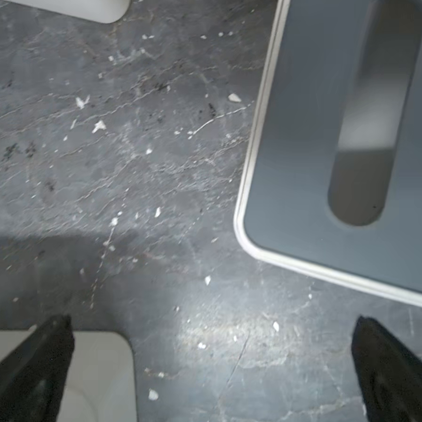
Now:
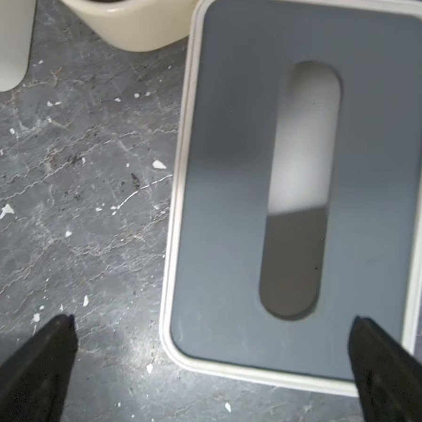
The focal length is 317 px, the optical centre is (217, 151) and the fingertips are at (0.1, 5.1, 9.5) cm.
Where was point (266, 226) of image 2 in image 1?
[336, 155]
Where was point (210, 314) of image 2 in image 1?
[282, 214]
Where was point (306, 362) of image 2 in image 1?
[367, 265]
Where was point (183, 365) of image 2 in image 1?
[252, 255]
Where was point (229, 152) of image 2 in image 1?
[311, 74]
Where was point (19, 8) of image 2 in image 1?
out of view
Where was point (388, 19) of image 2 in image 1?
out of view
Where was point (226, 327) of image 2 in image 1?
[294, 226]
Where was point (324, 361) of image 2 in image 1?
[383, 267]
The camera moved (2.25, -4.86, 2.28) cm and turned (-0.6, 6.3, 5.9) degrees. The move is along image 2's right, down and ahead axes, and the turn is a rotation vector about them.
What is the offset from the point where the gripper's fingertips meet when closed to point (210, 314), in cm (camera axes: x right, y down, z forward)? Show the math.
In image 1: (282, 214)
Lens distortion: small
Corrected for the turn = (282, 214) rotated by (0.6, -6.3, -5.9) degrees = (252, 204)
Parallax in y = 204 - 314 = -110 px
Pixels from centre = 204 - 151 = 53 px
Depth = (focal length * move down - pixels from centre * move ahead) / parallax = (317 * (-4.86) - 53 * 2.28) / (-110) = (-1540.62 - 120.84) / (-110) = -1661.46 / (-110) = 15.1 cm
Right of the camera ≈ -0.3 cm
Down from the camera ≈ 7.3 cm
Offset = (right, down, depth) - fingertips = (-0.3, 7.3, 15.1) - (0.1, 5.1, 9.5) = (-0.4, 2.2, 5.6) cm
Between the fingers? no
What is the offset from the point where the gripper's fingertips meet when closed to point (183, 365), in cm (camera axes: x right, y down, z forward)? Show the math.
In image 1: (252, 255)
Lens distortion: small
Corrected for the turn = (252, 255) rotated by (0.6, -6.3, -5.9) degrees = (227, 248)
Parallax in y = 248 - 365 = -117 px
Pixels from centre = 248 - 151 = 97 px
Depth = (focal length * move down - pixels from centre * move ahead) / parallax = (317 * (-4.86) - 97 * 2.28) / (-117) = (-1540.62 - 221.16) / (-117) = -1761.78 / (-117) = 15.1 cm
Right of the camera ≈ -1.6 cm
Down from the camera ≈ 9.6 cm
Offset = (right, down, depth) - fingertips = (-1.6, 9.6, 15.1) - (0.1, 5.1, 9.5) = (-1.7, 4.5, 5.6) cm
Between the fingers? no
